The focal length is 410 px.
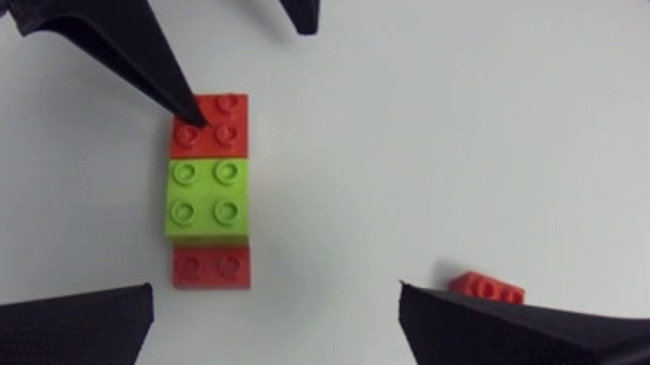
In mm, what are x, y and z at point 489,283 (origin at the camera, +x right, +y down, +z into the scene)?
(71, 42, 160)

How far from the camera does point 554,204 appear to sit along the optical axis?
0.683 feet

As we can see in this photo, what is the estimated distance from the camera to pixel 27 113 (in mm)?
178

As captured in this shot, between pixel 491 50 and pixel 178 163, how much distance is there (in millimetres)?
215

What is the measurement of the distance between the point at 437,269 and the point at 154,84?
14.2 centimetres

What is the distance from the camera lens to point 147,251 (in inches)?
6.38

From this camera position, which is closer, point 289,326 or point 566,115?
point 289,326

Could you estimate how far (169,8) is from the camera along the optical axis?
0.223m

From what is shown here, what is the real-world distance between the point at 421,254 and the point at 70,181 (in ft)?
0.556

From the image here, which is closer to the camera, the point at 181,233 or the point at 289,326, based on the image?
the point at 181,233

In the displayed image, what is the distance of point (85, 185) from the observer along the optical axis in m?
0.168

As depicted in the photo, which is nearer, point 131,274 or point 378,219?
point 131,274

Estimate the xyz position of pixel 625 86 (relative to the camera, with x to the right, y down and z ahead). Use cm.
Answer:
(26.4, -8.3, 27.6)

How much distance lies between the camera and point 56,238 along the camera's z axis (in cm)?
15.5

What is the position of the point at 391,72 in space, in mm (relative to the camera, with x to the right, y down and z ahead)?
(38, -63, 225)

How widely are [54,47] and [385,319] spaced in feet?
0.784

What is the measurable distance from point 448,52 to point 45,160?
0.240 metres

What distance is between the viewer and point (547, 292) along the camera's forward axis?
185 millimetres

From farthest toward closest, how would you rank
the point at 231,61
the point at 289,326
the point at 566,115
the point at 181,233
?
the point at 566,115 → the point at 231,61 → the point at 289,326 → the point at 181,233

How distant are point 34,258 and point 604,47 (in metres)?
0.443

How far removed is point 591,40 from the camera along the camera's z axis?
0.293 metres

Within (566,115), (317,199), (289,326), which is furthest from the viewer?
(566,115)

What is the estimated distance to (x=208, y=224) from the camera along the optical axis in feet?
0.466
